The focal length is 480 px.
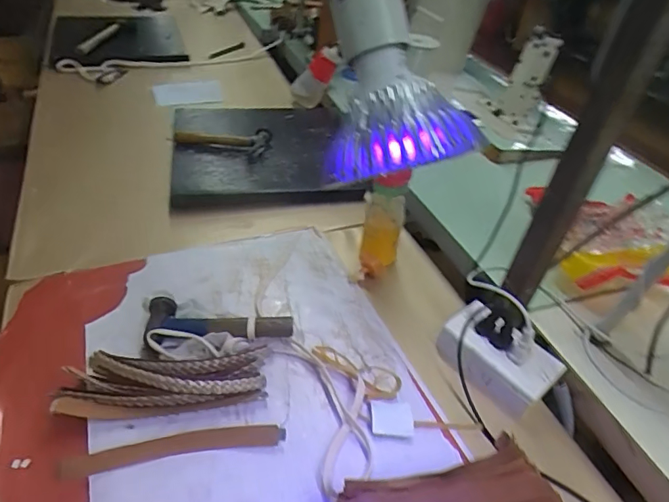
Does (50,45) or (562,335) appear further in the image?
(50,45)

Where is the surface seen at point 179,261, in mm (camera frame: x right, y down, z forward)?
(-197, 14, 609)

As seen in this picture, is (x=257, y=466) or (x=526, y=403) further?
(x=526, y=403)

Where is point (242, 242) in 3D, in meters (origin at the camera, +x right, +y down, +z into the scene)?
(-0.124, -0.011, 0.651)

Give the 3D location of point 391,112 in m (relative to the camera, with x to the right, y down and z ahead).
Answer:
(0.028, -0.068, 0.236)

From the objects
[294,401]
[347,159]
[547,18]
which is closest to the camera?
[347,159]

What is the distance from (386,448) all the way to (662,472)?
259mm

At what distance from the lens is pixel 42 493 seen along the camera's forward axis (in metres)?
0.407

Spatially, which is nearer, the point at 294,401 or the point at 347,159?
the point at 347,159

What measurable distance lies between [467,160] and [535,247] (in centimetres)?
32.0

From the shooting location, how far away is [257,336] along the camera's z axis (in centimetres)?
53.1

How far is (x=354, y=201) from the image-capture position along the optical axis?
0.764m

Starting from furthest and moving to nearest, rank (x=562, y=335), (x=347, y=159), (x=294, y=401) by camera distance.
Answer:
(x=562, y=335) > (x=294, y=401) > (x=347, y=159)

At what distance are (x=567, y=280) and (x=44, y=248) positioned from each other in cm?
110.2

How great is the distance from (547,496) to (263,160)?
0.604 metres

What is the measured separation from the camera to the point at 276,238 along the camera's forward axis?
674 mm

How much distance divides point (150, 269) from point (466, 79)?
1.159m

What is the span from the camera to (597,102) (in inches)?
16.07

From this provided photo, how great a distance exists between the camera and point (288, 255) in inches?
25.49

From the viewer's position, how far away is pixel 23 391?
1.518ft

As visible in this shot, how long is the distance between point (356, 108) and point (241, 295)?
1.255ft

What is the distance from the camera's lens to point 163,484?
0.409 meters

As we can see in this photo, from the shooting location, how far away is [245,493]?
0.412 metres
